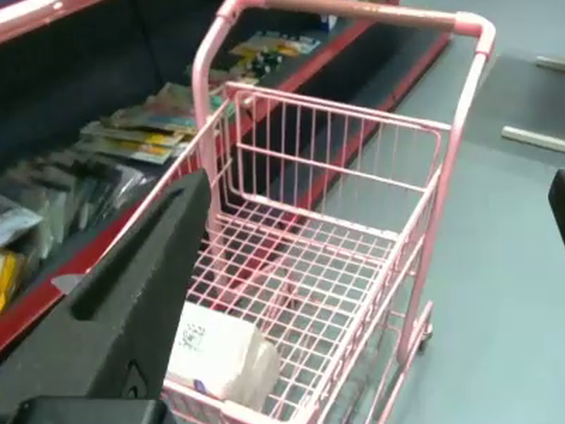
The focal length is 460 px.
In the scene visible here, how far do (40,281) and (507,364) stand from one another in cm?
109.0

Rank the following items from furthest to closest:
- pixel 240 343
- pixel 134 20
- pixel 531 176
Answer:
1. pixel 531 176
2. pixel 134 20
3. pixel 240 343

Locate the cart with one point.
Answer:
(359, 13)

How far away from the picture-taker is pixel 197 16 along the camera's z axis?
1.295 m

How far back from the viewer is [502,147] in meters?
1.733

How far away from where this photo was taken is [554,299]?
1.278 metres

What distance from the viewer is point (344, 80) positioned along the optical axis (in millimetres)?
1812

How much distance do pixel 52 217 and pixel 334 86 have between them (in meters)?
1.170

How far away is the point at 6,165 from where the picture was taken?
1029mm

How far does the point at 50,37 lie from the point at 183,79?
1.162 feet

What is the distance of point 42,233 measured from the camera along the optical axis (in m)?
0.869

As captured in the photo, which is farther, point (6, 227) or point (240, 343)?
point (6, 227)

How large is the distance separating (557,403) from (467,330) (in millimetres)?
275

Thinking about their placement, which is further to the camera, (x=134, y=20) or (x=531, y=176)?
(x=531, y=176)

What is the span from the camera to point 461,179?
163.2cm

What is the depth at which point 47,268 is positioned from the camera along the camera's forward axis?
878mm

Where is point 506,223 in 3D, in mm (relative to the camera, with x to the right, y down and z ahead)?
(749, 40, 1485)

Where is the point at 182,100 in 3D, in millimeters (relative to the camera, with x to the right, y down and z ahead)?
(-248, -278, 1199)
